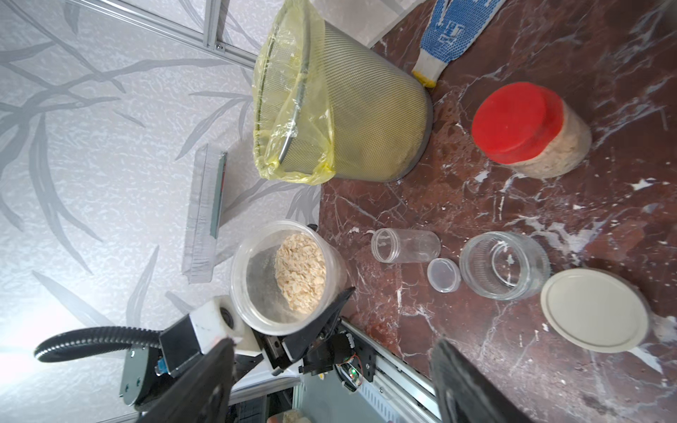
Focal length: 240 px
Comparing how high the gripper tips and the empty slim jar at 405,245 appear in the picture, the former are lower.
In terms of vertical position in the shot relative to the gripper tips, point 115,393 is further down.
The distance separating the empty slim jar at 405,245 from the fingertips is 30.9 cm.
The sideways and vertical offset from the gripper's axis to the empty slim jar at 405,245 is 11.7 cm to the right and 12.5 cm down.
